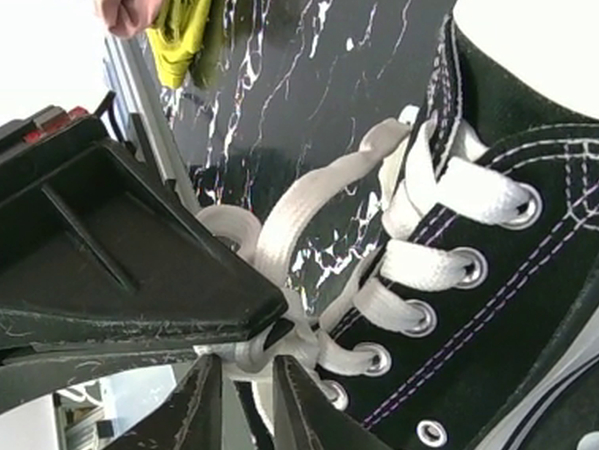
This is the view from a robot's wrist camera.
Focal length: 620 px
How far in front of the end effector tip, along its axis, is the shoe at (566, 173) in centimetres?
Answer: About 1.0cm.
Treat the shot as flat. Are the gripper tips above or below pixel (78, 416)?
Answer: Above.
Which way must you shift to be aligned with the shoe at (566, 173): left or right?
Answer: Right.
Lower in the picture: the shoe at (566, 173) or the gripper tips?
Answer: The gripper tips.
